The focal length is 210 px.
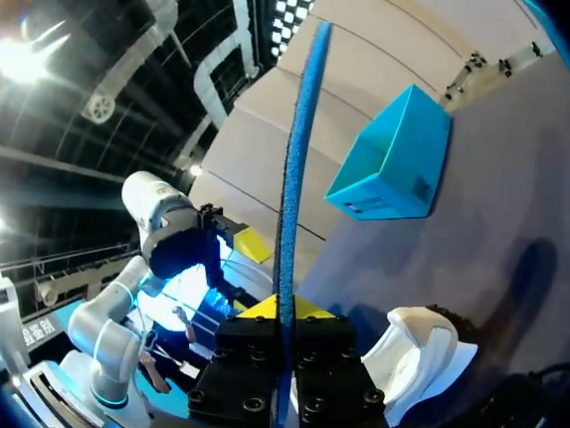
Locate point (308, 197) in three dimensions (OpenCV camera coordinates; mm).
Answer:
(216, -149, 1889)

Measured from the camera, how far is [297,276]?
2.056m

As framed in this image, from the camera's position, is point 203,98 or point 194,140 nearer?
point 203,98

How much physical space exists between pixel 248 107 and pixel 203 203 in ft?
3.366

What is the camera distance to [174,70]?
346.0cm

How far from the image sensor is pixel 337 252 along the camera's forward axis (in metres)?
0.718

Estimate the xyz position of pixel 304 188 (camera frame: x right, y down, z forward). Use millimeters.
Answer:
(179, -229, 1876)

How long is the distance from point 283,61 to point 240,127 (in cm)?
99.8

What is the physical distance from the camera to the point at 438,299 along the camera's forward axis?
0.226 meters

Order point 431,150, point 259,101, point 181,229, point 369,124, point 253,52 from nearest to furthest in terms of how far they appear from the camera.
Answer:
point 181,229 < point 431,150 < point 369,124 < point 259,101 < point 253,52

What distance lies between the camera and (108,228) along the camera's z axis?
13.490 ft

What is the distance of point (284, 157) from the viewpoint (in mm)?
1836

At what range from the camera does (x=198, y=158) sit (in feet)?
18.609

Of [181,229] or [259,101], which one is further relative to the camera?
[259,101]

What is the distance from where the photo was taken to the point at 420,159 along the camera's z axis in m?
0.350

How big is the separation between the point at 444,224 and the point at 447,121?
289 mm

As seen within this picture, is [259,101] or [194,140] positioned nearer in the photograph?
[259,101]

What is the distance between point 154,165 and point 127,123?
1.671 meters

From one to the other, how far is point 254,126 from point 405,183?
5.611 feet

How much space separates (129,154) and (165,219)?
17.230ft

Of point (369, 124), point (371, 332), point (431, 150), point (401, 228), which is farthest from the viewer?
point (369, 124)

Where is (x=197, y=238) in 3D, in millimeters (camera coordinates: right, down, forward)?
(-117, 32, 261)

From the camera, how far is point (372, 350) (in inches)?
7.47
